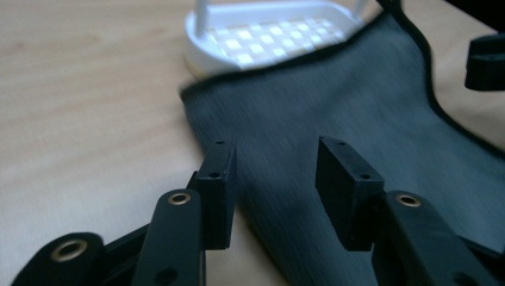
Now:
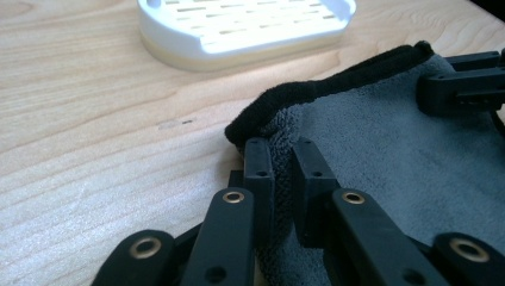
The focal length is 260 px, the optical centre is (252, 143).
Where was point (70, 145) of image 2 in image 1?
[140, 152]
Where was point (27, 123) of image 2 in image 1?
[106, 134]
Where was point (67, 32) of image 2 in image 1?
[126, 60]
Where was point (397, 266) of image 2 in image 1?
on the gripper
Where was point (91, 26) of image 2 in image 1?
[143, 54]
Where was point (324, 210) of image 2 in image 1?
on the gripper
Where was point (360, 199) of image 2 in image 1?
on the gripper
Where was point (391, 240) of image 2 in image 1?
on the gripper
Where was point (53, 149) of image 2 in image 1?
[127, 155]
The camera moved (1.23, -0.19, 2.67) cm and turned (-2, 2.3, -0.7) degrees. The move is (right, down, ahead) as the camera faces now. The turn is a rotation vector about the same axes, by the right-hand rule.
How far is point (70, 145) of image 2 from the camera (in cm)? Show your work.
Match in image 1: (140, 152)
Lens distortion: small
Without the rotation = (140, 152) rotated by (2, -2.3, 0.7) degrees = (127, 142)
Parallax in x = 127 - 70 = 57 px
Pixels from centre = 127 - 252 = -125 px
Depth = (focal length * move right - pixels from centre * move ahead) / parallax = (260 * 1.23 - (-125) * 2.67) / 57 = (319.8 - (-333.75)) / 57 = 653.55 / 57 = 11.5 cm
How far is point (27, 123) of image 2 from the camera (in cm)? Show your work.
Match in image 1: (106, 134)
Lens distortion: small
Without the rotation = (106, 134) rotated by (2, -2.3, 0.7) degrees = (92, 123)
Parallax in x = 92 - 27 = 65 px
Pixels from centre = 92 - 252 = -160 px
Depth = (focal length * move right - pixels from centre * move ahead) / parallax = (260 * 1.23 - (-160) * 2.67) / 65 = (319.8 - (-427.2)) / 65 = 747 / 65 = 11.5 cm
